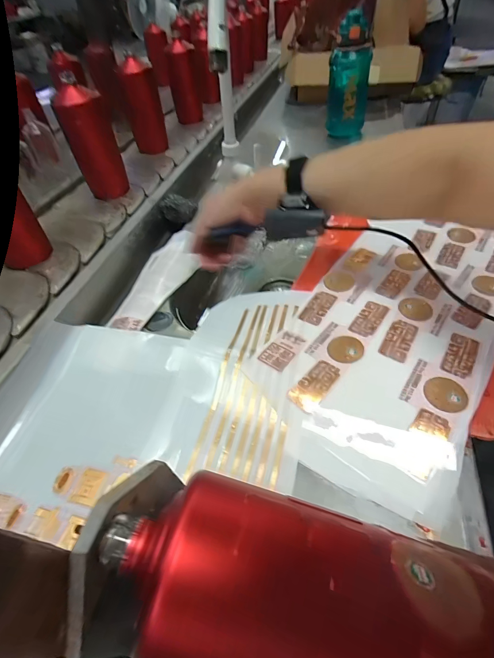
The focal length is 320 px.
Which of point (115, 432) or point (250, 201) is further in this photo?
point (250, 201)

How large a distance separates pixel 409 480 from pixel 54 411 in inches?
14.45

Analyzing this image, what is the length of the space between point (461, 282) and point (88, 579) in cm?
48.0

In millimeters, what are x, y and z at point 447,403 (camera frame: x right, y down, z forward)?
(191, 71, 306)

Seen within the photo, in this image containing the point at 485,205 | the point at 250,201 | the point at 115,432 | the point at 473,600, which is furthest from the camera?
the point at 250,201

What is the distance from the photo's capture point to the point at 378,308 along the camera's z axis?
0.396 m

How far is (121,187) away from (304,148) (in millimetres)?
512

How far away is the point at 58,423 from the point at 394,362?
1.208 feet

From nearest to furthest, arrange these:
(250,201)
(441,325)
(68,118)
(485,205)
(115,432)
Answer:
(485,205) < (115,432) < (441,325) < (250,201) < (68,118)

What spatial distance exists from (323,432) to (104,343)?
290 mm

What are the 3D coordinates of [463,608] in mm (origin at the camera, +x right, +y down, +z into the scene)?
(91, 118, 135)

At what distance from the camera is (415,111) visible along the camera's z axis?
77.44 inches

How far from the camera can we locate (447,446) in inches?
11.02

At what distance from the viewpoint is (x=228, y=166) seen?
644 mm

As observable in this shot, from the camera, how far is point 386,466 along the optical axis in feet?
0.935

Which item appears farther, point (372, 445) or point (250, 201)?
point (250, 201)

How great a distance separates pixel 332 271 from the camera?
452 mm

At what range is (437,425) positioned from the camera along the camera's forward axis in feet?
0.959

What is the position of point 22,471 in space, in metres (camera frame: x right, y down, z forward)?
(-0.224, 0.143, 0.321)

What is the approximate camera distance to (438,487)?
0.871ft

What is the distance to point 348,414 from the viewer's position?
31.5 cm

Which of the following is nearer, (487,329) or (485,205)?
(485,205)

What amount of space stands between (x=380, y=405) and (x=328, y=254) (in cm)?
25.8
